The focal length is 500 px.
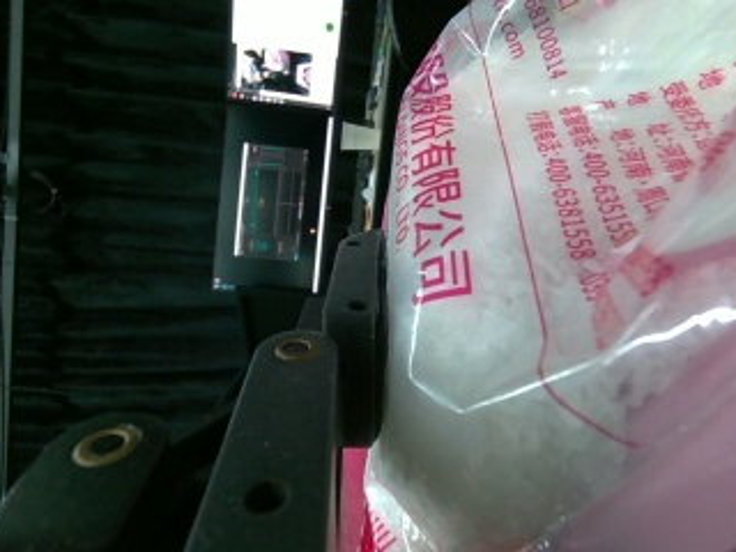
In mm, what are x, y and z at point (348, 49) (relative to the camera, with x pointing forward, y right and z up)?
(1831, -69, 829)

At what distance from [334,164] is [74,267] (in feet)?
4.422

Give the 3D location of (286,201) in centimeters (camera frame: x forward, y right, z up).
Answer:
(187.9, -29.9, 27.7)

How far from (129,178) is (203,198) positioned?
33.3 centimetres

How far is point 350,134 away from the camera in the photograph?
1.572 metres

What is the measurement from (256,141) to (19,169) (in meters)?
1.198

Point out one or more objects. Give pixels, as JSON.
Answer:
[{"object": "plastic bag", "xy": [606, 251]}]

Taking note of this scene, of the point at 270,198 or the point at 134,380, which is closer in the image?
the point at 270,198

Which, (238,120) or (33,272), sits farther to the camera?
(33,272)

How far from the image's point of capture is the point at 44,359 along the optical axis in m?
2.403

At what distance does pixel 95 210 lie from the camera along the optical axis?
2.300m

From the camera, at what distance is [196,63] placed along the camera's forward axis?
220.4 cm

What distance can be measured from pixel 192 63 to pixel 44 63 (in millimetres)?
624

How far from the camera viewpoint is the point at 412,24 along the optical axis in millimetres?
1067

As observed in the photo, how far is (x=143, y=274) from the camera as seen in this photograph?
2329 millimetres

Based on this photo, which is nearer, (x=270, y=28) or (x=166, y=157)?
(x=270, y=28)

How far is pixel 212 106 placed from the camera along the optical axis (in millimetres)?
2223

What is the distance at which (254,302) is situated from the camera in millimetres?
1922
